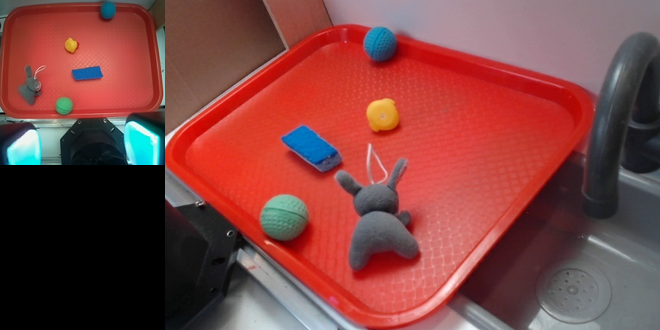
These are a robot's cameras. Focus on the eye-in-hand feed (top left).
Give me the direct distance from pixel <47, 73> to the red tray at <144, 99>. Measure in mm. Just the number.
282
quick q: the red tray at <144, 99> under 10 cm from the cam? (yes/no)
No
